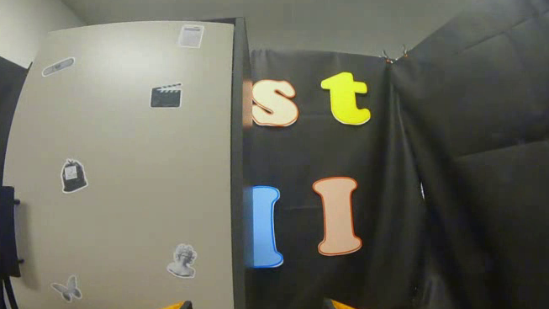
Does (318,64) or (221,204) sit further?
(318,64)

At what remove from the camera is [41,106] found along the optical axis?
0.358 meters

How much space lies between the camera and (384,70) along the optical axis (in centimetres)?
99.7

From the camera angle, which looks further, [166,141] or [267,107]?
[267,107]

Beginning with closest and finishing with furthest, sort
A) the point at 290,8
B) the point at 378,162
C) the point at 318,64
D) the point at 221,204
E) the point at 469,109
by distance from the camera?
the point at 221,204, the point at 469,109, the point at 378,162, the point at 318,64, the point at 290,8

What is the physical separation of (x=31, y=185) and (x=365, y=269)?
901mm

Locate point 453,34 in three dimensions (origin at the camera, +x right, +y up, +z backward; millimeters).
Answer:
(563, 455, -637)

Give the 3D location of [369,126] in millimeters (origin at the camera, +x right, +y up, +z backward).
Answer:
(332, 117, -905)

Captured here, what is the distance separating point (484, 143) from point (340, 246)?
21.25 inches

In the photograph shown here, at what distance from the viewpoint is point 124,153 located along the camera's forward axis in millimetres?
342

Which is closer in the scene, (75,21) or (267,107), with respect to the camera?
(267,107)

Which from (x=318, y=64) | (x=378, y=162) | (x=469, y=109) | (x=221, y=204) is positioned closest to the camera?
(x=221, y=204)

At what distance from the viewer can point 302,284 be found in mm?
721

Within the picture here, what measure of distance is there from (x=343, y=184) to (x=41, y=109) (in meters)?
0.828

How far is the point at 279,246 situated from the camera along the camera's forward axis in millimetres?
755

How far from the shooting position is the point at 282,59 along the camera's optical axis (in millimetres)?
993

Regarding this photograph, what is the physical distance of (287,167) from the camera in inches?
33.03

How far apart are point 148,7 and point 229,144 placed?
2.374 m

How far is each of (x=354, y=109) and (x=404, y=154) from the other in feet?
0.814

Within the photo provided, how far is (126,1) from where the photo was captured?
5.662 ft

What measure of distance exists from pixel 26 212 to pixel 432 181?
1.001 m

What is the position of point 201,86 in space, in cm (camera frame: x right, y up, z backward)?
(-10.2, 11.3, -36.7)

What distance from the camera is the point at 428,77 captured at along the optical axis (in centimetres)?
76.7
